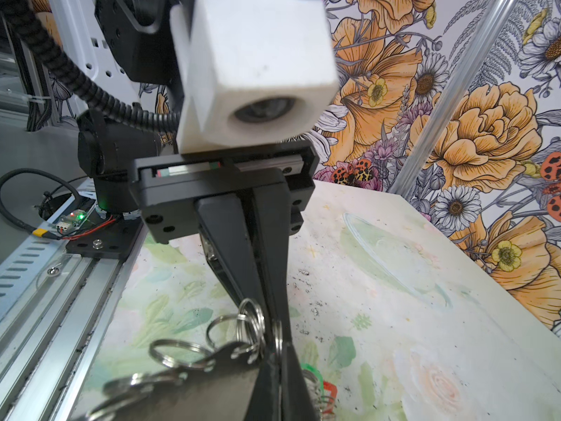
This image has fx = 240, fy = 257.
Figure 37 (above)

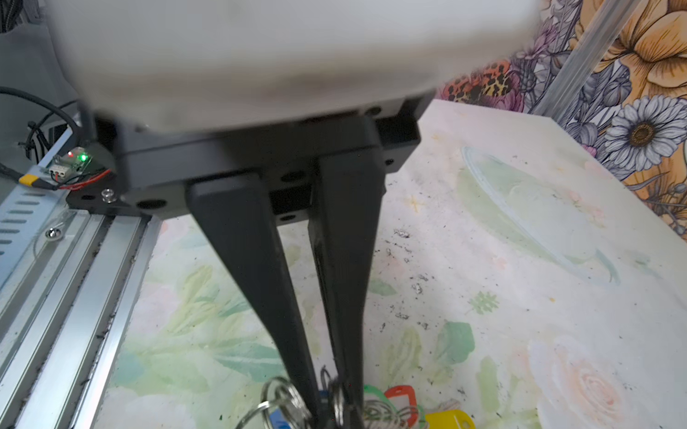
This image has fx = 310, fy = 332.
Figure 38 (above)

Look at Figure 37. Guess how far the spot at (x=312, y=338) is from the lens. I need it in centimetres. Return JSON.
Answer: {"value_cm": 28.7}
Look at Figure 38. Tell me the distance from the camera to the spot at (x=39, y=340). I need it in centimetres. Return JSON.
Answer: {"value_cm": 20.2}
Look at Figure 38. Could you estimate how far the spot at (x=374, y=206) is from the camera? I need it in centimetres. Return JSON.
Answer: {"value_cm": 9.3}
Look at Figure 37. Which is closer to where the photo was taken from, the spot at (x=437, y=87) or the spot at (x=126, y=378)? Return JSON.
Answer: {"value": "spot at (x=126, y=378)"}
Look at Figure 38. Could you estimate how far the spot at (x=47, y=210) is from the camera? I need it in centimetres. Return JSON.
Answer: {"value_cm": 27.6}
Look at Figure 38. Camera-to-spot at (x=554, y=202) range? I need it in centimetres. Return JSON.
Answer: {"value_cm": 46.6}
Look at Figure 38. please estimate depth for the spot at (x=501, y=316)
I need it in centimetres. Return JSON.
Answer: {"value_cm": 29.4}
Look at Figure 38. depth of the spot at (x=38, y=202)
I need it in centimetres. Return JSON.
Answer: {"value_cm": 28.0}
